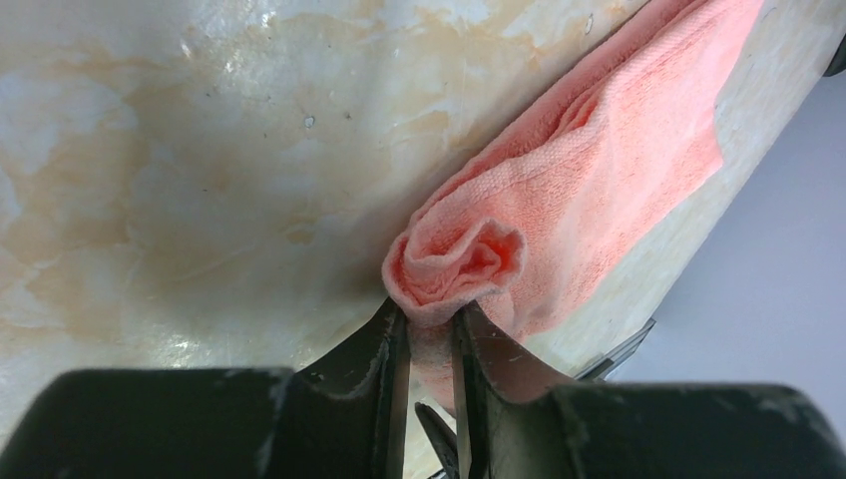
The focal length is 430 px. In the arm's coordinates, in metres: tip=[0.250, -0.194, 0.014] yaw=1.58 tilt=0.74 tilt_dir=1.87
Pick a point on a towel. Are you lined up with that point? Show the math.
Towel: at (515, 239)
Going straight down, the gripper lands at: (414, 282)
Error right in the picture ≈ 0.018 m
Error up in the picture ≈ 0.027 m
Picture right, in the arm's axes = (cos(yaw), sin(yaw)) = (cos(1.58), sin(1.58)) = (-0.009, 1.000)
Picture up, in the arm's axes = (-sin(yaw), cos(yaw)) = (-1.000, -0.009)
Move = error right × picture right + error up × picture up = 0.018 × (-0.009, 1.000) + 0.027 × (-1.000, -0.009) = (-0.027, 0.018) m
Target = tip + move = (0.250, -0.194) + (-0.027, 0.018) = (0.223, -0.176) m
Length of the move = √((-0.027)² + 0.018²) = 0.032 m
Lined up (within 0.02 m)? 0.032 ≥ 0.02, so no
